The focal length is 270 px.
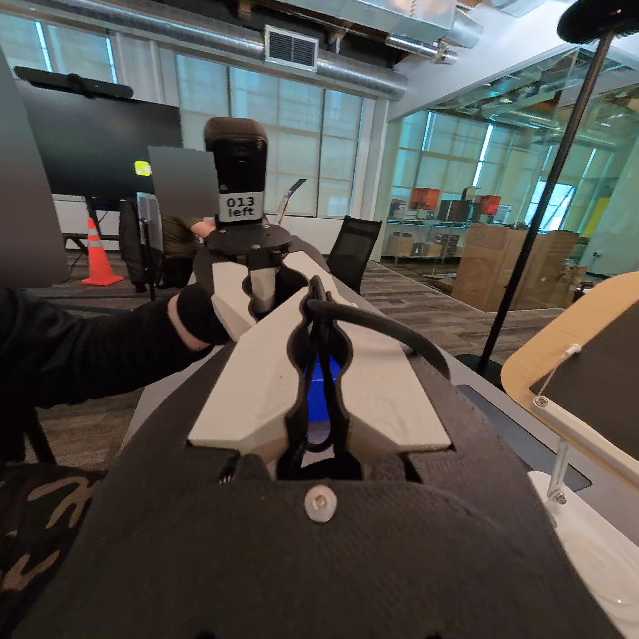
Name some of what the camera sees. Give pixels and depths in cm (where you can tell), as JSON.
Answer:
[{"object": "blue bin", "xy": [321, 387]}, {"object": "cable", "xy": [380, 321]}, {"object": "black stand pole", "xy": [539, 207], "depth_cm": 146.8}]

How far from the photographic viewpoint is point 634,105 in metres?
3.296

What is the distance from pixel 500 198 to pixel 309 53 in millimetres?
3979

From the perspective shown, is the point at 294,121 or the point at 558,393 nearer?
the point at 558,393

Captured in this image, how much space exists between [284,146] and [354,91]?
56.85 inches

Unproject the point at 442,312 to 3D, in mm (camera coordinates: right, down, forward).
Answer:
(1396, -78, 3051)

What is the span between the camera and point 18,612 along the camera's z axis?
27.0 centimetres

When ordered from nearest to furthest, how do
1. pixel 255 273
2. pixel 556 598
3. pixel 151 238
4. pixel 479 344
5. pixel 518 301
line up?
pixel 556 598, pixel 255 273, pixel 151 238, pixel 479 344, pixel 518 301

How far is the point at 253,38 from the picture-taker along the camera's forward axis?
3.357 m

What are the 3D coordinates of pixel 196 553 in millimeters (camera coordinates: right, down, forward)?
(-20, 38, 43)

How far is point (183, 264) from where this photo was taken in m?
2.104

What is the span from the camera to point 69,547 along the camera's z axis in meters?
0.314

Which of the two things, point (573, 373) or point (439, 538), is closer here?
point (439, 538)

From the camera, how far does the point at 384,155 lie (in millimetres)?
4793

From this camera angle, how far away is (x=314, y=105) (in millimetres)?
4467

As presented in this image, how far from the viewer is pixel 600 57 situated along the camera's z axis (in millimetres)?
1215

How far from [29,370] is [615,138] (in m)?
5.789

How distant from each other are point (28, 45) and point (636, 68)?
669.2cm
